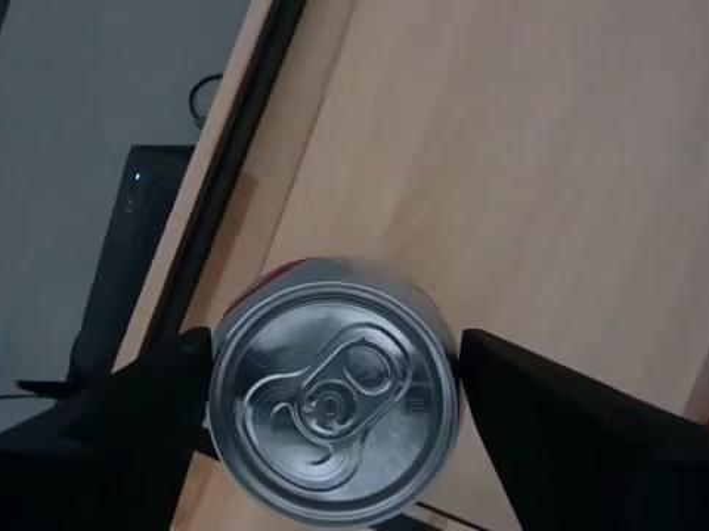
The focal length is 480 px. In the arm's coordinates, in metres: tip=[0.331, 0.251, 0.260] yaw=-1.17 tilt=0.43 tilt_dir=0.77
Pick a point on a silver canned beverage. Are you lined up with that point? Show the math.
Silver canned beverage: pixel (330, 391)
Spot straight below the gripper: (341, 353)
Gap right in the picture: about -0.002 m
Gap up in the picture: about -0.007 m
Picture right, in the arm's axes = (cos(yaw), sin(yaw)) = (cos(-1.17), sin(-1.17)) = (0.390, -0.921)
Picture up, in the arm's axes = (-sin(yaw), cos(yaw)) = (0.921, 0.390)
Move = gap right * picture right + gap up * picture up = -0.002 * (0.390, -0.921) + (-0.007) * (0.921, 0.390) = (-0.007, -0.001) m
Target = tip + move = (0.331, 0.251) + (-0.007, -0.001) = (0.324, 0.250) m
Distance to move = sqrt((-0.007)^2 + (-0.001)^2) = 0.007 m
Lined up (within 0.02 m)? 0.007 < 0.02, so yes
